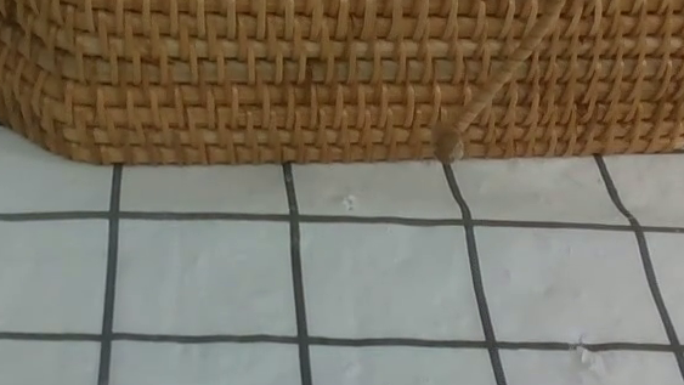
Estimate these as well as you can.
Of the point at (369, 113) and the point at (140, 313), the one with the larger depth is the point at (369, 113).
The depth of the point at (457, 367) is 26.1 cm.
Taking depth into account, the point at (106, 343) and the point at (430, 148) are 11.1 cm apart.
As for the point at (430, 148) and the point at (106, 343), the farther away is the point at (430, 148).
